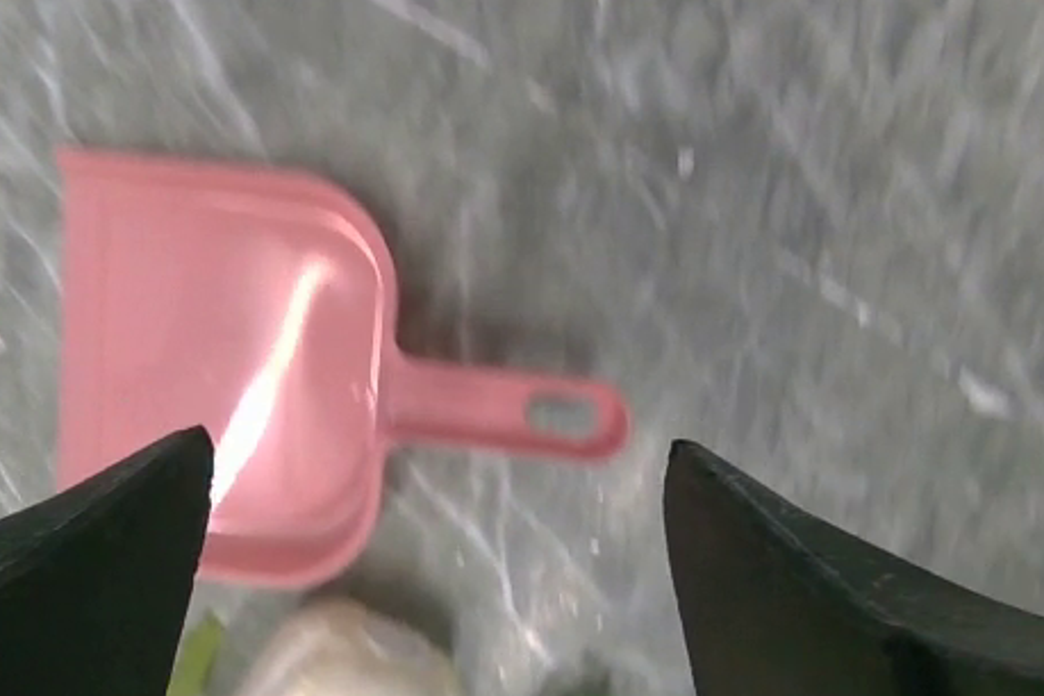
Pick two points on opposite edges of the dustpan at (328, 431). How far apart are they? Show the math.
Real span ≈ 12.8 cm
Edge pixels: (313, 582), (353, 200)
Apparent span = √((353 - 313)² + (582 - 200)²) = 384 px
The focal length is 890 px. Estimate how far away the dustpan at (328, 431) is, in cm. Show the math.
Depth = focal length × real span / apparent span = 890 × 12.8 / 384 = 29.7 cm
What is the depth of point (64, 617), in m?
0.095
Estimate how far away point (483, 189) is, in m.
0.315
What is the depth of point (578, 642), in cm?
33.4
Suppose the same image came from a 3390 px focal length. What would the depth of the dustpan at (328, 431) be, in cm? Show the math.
Depth = focal length × real span / apparent span = 3390 × 12.8 / 384 = 113.0 cm
